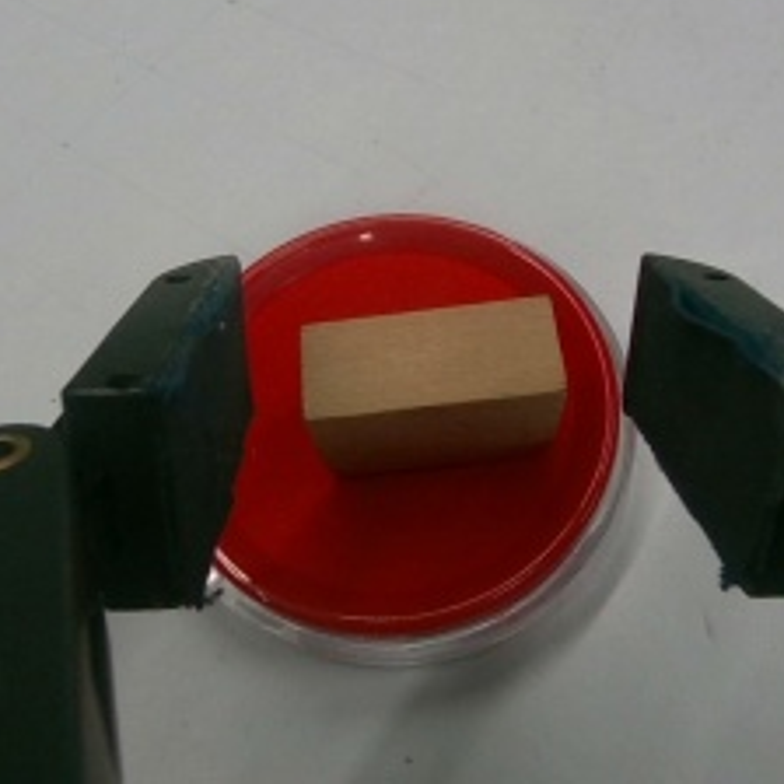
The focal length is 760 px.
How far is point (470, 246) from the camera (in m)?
0.141
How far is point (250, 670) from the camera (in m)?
0.123
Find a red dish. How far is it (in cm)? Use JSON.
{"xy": [428, 523], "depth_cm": 11.7}
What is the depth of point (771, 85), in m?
0.169
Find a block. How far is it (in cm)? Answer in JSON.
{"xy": [435, 379], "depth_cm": 10.2}
